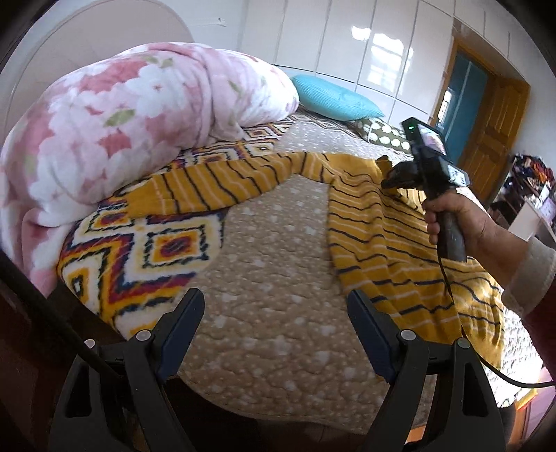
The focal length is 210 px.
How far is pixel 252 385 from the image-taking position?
137mm

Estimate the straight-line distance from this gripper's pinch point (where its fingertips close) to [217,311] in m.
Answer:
0.08

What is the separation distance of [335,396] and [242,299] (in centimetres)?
12.4

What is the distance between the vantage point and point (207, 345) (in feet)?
0.49

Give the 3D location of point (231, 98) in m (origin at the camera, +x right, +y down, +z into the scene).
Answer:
(-0.096, -0.290, 0.388)

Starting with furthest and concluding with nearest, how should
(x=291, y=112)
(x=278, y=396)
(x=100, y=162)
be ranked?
1. (x=291, y=112)
2. (x=100, y=162)
3. (x=278, y=396)

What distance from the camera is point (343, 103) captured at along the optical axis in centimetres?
72.8

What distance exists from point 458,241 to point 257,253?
0.821ft

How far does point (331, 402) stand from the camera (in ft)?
0.43

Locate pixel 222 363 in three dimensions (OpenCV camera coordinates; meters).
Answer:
(-0.042, 0.104, 0.143)

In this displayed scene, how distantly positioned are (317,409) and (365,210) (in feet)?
1.02

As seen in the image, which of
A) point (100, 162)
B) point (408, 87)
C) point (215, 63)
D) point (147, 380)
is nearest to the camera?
point (147, 380)

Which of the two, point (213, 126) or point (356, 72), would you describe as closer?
point (213, 126)

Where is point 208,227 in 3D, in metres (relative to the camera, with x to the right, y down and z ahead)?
(-0.090, -0.007, 0.274)

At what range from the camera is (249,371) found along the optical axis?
0.468ft

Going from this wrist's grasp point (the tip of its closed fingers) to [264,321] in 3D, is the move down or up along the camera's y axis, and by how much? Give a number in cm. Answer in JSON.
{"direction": "down", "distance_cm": 4.3}

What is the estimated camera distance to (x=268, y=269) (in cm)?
22.5

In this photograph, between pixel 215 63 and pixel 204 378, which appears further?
pixel 215 63

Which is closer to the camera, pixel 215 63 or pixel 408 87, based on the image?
pixel 215 63

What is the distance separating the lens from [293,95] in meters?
0.66

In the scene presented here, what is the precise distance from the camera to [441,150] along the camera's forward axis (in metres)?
0.21

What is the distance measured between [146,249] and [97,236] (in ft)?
0.30

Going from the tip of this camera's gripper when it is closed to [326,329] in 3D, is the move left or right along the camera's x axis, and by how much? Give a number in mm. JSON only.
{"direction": "right", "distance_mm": 47}

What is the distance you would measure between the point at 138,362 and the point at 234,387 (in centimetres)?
11.4

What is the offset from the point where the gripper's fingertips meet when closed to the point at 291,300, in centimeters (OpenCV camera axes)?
(1.5, 3.0, 6.8)

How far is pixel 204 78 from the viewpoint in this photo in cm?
33.4

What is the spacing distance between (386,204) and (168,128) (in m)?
0.44
